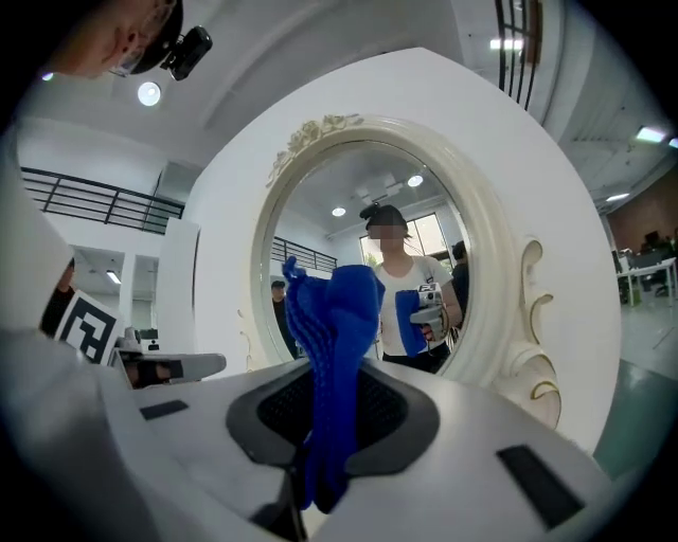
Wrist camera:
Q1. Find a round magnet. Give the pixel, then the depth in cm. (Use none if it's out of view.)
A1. none

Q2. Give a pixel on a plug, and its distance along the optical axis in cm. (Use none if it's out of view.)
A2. none

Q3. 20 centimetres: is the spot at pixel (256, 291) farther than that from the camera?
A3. yes

